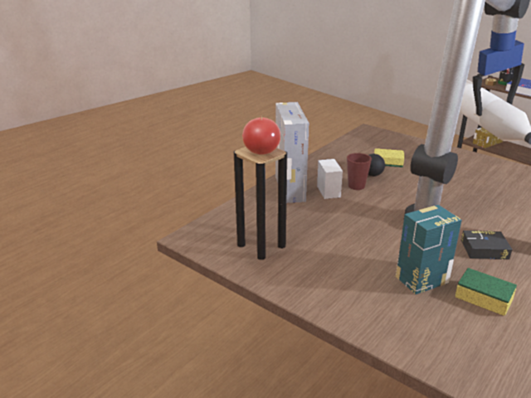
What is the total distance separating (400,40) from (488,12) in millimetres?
2961

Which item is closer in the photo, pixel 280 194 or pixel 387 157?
pixel 280 194

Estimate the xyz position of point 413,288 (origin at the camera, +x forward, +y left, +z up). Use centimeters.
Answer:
(106.1, -30.2, -18.3)

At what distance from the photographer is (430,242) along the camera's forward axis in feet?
3.289

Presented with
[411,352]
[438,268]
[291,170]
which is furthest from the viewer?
[291,170]

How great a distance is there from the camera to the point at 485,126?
1.422m

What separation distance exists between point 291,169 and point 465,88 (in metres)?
0.585

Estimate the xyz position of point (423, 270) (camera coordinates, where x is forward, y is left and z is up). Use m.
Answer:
(1.033, -0.314, -0.142)

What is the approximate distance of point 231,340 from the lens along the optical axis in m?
2.104

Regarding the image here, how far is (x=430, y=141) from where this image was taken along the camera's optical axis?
3.856ft

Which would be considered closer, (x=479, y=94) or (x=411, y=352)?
(x=411, y=352)

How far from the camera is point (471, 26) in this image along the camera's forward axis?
1.060m

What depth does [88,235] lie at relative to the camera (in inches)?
109.65

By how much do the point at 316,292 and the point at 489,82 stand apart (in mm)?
1637

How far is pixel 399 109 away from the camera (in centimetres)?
429.6

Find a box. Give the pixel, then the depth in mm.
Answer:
(427, 248), 1007 mm

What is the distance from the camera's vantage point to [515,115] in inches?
53.15

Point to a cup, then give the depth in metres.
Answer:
[358, 170], 1.412 metres

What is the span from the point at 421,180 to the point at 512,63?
1.401ft
